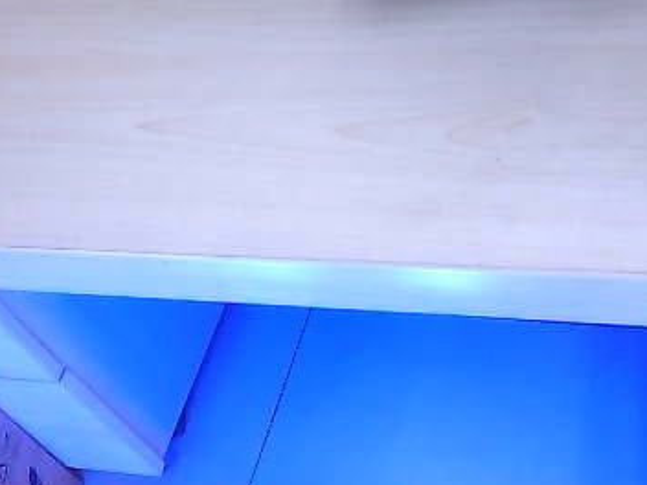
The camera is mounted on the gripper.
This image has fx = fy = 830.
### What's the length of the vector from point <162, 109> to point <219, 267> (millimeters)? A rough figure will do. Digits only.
78

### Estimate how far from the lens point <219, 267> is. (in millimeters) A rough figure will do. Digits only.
268

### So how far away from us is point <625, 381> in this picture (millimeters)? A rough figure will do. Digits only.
970

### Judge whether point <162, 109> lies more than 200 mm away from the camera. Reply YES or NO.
YES

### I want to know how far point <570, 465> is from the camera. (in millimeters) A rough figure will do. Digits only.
923

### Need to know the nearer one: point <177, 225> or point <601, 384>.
point <177, 225>

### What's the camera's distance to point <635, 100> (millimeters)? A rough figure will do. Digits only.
258

